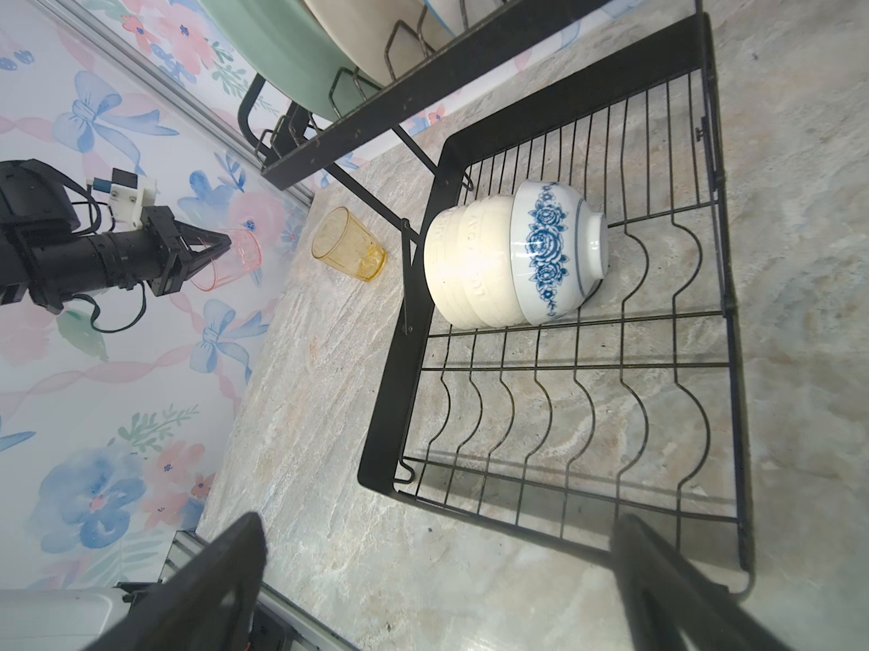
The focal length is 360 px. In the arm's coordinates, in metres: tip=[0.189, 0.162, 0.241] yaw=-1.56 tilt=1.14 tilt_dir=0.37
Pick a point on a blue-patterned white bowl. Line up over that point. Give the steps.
Blue-patterned white bowl: pixel (559, 234)
Spot straight below the gripper: (636, 551)
Error right in the image ≈ 0.021 m, after correcting for the viewing angle (in raw pixels, the point is left of the landing spot)
Error up in the image ≈ 0.185 m
Image right, in the arm's axes = (cos(yaw), sin(yaw)) = (cos(-1.56), sin(-1.56)) = (0.011, -1.000)
Image up, in the arm's axes = (-sin(yaw), cos(yaw)) = (1.000, 0.011)
Move = error right × image right + error up × image up = 0.021 × (0.011, -1.000) + 0.185 × (1.000, 0.011) = (0.185, -0.019) m
Target = tip + move = (0.189, 0.162) + (0.185, -0.019) = (0.374, 0.143) m
Length of the move = √(0.185² + (-0.019)²) = 0.186 m
Lined up before the move (within 0.02 m)? 0.186 ≥ 0.02, so no
